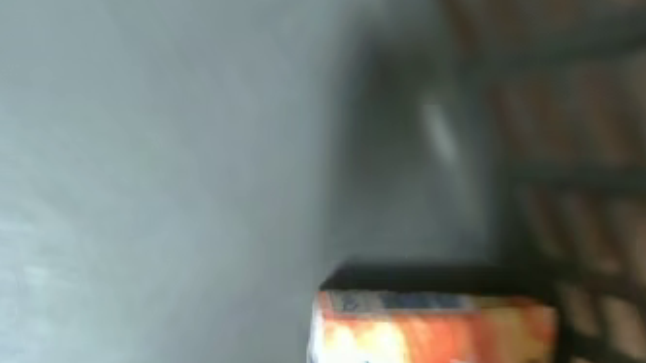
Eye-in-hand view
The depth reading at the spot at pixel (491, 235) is 21.2cm.
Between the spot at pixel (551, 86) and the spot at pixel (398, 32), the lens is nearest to the spot at pixel (551, 86).
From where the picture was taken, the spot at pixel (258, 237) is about 20.6cm away.
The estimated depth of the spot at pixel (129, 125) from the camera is 19.8cm.
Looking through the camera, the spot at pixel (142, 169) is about 20.0cm away.
